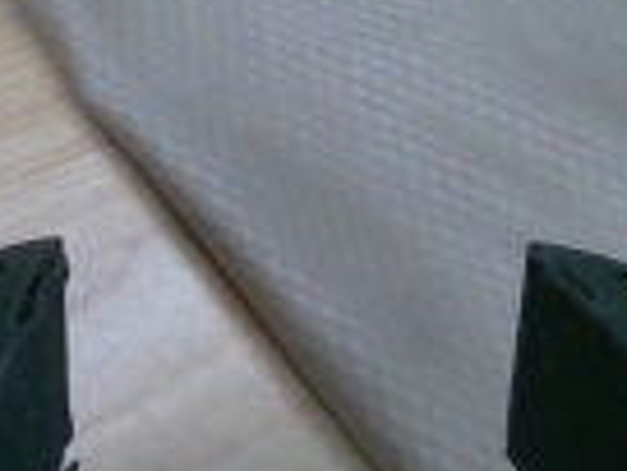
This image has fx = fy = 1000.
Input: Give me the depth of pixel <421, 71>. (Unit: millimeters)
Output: About 164 mm.
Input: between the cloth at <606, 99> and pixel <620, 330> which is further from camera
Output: The cloth at <606, 99>.
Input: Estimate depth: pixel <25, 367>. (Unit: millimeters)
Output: About 79 mm.
